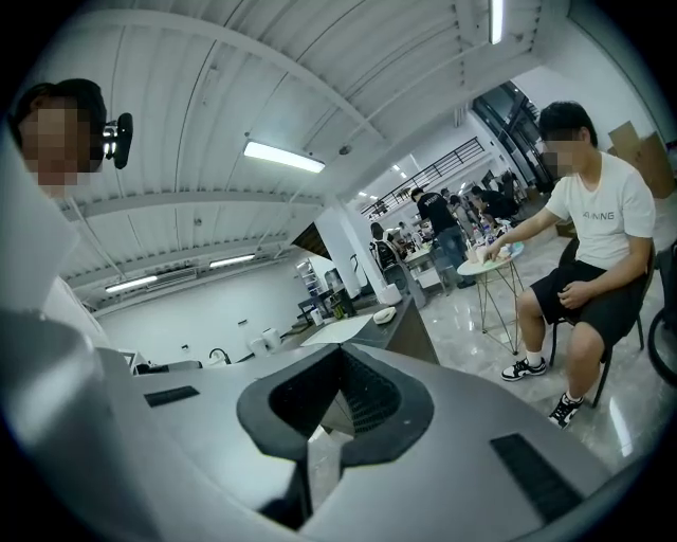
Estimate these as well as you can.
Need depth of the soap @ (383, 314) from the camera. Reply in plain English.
From the lens, the soap @ (383, 314) is about 62.9 cm away.
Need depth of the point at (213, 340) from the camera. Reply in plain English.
From the lens, the point at (213, 340) is about 342.9 cm away.
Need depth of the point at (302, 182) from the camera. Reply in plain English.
From the lens, the point at (302, 182) is about 275.8 cm away.
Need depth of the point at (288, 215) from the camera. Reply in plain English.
From the lens, the point at (288, 215) is about 366.2 cm away.
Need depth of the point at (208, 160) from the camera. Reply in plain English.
From the lens, the point at (208, 160) is about 137.2 cm away.
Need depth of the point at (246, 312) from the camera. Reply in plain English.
From the lens, the point at (246, 312) is about 439.4 cm away.
